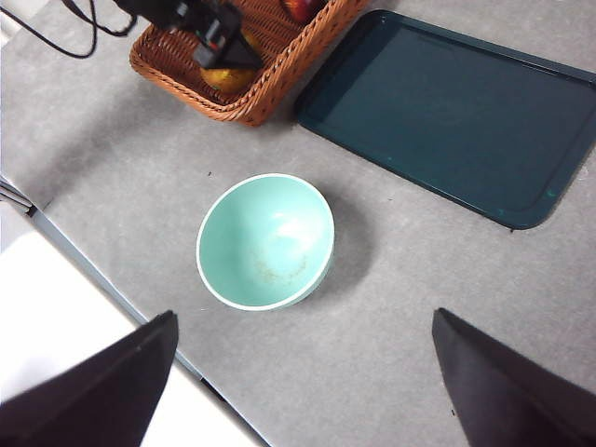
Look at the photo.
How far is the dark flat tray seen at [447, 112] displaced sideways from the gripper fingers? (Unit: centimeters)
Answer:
13.5 centimeters to the right.
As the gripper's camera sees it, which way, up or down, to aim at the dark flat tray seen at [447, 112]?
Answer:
Up.
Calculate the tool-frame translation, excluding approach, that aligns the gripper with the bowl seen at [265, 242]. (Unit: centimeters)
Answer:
3.8 centimeters to the left and 9.0 centimeters down.
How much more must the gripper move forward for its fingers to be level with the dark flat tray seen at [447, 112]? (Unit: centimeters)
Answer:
Approx. 30.7 centimeters.
